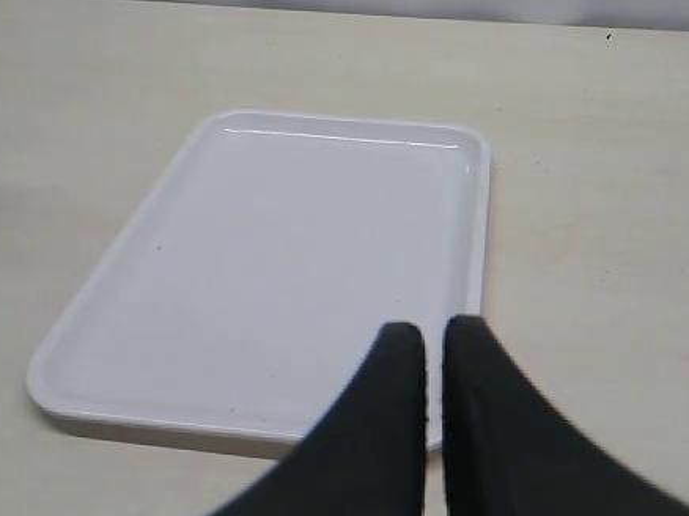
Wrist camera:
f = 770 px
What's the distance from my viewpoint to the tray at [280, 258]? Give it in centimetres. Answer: about 43.3 centimetres
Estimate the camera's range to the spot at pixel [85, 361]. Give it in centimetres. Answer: about 37.9 centimetres
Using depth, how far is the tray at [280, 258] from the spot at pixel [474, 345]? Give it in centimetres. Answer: about 33.3 centimetres
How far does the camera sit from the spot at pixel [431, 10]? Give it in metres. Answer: about 0.704 metres
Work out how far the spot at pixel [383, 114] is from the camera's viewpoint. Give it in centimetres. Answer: about 56.0 centimetres
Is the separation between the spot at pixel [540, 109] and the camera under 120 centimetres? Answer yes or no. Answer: yes
